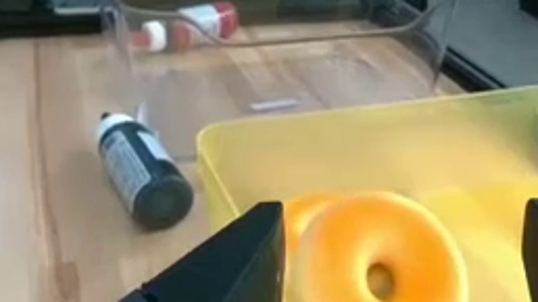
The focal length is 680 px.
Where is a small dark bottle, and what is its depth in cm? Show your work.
Position in the image: (142, 171)
Opposite edges: (115, 186), (166, 150)
Span in pixels = sqrt((166 - 115)^2 + (186 - 150)^2) = 62 px
Real span ≈ 3.5 cm
Distance = focal length * real span / span in pixels = 680 * 3.5 / 62 = 38.4 cm
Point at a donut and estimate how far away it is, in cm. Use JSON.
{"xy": [374, 282], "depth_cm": 30.2}
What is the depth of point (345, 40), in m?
0.70
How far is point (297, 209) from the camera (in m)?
0.37
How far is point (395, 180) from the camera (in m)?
0.43
